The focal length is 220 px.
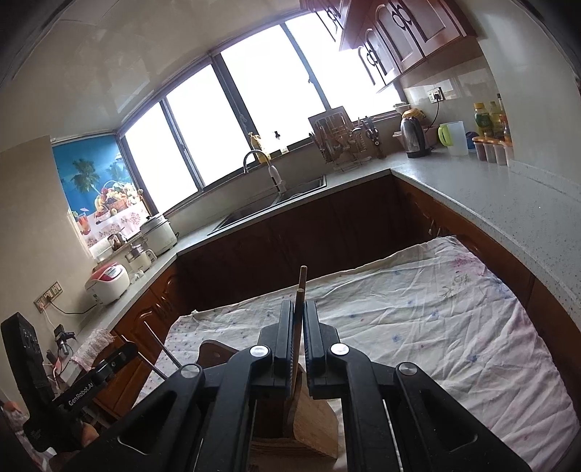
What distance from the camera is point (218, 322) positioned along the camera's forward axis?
527 millimetres

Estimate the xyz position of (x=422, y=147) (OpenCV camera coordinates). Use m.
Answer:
(0.666, -0.531, 0.941)

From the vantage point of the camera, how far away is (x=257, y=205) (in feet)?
5.24

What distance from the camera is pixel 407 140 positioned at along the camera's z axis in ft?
3.27

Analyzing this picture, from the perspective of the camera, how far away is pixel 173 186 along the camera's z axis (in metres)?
1.95

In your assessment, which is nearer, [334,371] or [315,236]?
[334,371]

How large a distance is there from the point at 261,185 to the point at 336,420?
1.66 metres

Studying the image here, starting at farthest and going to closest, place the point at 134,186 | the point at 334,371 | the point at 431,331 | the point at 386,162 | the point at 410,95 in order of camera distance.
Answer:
the point at 134,186 → the point at 410,95 → the point at 386,162 → the point at 431,331 → the point at 334,371

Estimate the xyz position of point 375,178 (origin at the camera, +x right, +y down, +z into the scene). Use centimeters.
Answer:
(40.0, -35.3, 102.4)

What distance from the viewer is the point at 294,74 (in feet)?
4.65

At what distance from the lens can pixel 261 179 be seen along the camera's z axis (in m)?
1.66

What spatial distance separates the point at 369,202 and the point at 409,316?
0.86 metres

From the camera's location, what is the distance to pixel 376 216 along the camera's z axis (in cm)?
111.8

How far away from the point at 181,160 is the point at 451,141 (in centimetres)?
212.3

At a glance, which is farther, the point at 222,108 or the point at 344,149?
the point at 222,108

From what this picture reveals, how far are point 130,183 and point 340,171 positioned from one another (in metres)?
2.06

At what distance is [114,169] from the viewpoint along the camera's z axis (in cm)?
158.9

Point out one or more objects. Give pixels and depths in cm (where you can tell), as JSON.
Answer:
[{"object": "holder", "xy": [309, 432], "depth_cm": 14.1}, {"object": "metal chopsticks", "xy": [162, 345]}]
